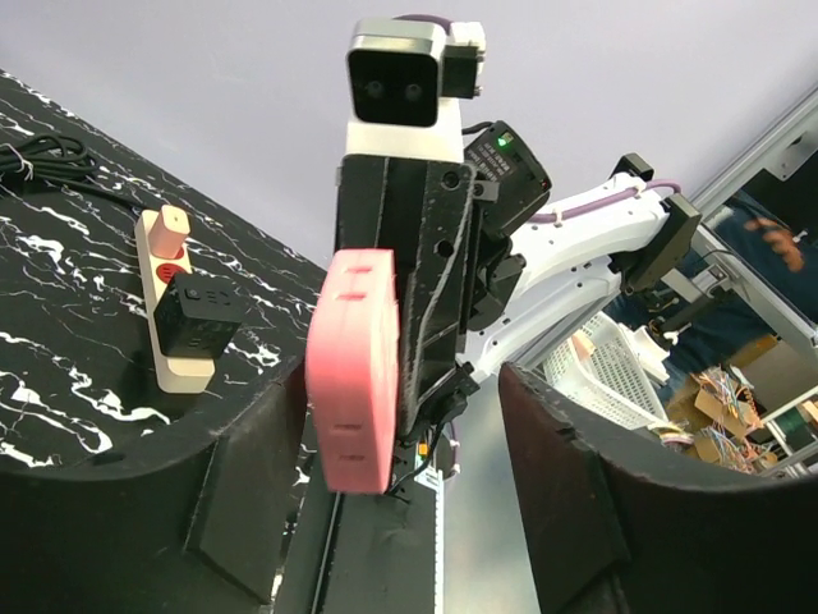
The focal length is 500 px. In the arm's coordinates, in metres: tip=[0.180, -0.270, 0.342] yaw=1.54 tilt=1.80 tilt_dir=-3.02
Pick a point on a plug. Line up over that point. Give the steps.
Plug: at (354, 371)
Where the gripper would land: below the picture
Error right in the picture ≈ -0.021 m
Error up in the picture ≈ -0.023 m (measured in the arm's xy plane; from this camera angle, the point appears above the landing spot)
Picture right, in the arm's axes = (cos(yaw), sin(yaw)) = (cos(1.54), sin(1.54)) = (0.031, 1.000)
Picture up, in the arm's axes = (-sin(yaw), cos(yaw)) = (-1.000, 0.031)
Move = error right · picture right + error up · picture up = -0.021 · (0.031, 1.000) + (-0.023) · (-1.000, 0.031) = (0.022, -0.022) m
New position = tip + move = (0.180, -0.270) + (0.022, -0.022) = (0.202, -0.292) m
Distance to move = √(0.022² + (-0.022)²) = 0.031 m
Already lined up (within 0.02 m)? 0.031 ≥ 0.02, so no
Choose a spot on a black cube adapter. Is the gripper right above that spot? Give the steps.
Black cube adapter: at (196, 321)
Where the gripper would land: below the picture
Error right in the picture ≈ -0.070 m
Error up in the picture ≈ 0.254 m
Picture right, in the arm's axes = (cos(yaw), sin(yaw)) = (cos(1.54), sin(1.54)) = (0.031, 1.000)
Picture up, in the arm's axes = (-sin(yaw), cos(yaw)) = (-1.000, 0.031)
Move = error right · picture right + error up · picture up = -0.070 · (0.031, 1.000) + 0.254 · (-1.000, 0.031) = (-0.256, -0.062) m
New position = tip + move = (0.180, -0.270) + (-0.256, -0.062) = (-0.076, -0.332) m
Distance to move = √((-0.256)² + (-0.062)²) = 0.263 m
Lined up (within 0.02 m)? 0.263 ≥ 0.02, so no
